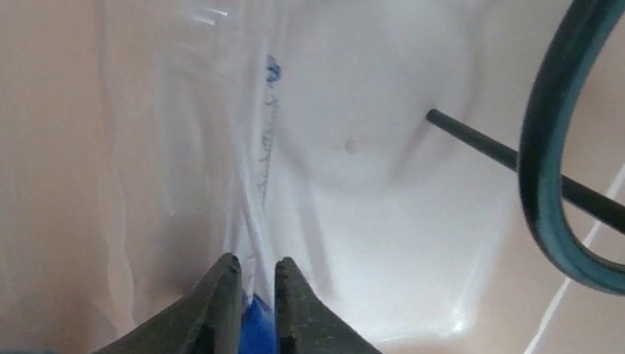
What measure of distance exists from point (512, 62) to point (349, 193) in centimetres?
8.2

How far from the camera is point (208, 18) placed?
17.4cm

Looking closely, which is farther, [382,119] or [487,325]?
[487,325]

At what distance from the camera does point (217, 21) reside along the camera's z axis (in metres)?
0.176

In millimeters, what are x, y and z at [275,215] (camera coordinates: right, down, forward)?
(-16, 16, 224)

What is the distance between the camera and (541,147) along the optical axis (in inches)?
3.00

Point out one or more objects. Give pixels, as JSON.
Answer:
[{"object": "thin clear bag", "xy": [180, 53]}, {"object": "black wire ring stand", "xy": [545, 150]}]

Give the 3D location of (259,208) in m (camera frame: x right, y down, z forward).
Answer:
(-0.022, 0.013, 0.218)

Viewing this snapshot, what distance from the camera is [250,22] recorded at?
178 millimetres

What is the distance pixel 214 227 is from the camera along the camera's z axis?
0.215 metres

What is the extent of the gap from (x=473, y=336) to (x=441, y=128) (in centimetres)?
12.6

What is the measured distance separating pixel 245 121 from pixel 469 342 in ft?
0.576

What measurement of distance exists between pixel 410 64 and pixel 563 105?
13.3 centimetres

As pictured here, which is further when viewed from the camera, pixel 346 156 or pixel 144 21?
pixel 346 156

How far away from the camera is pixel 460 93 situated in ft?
0.700

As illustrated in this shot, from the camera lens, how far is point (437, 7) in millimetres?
192

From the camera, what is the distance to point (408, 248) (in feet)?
0.824

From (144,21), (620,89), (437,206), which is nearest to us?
(144,21)
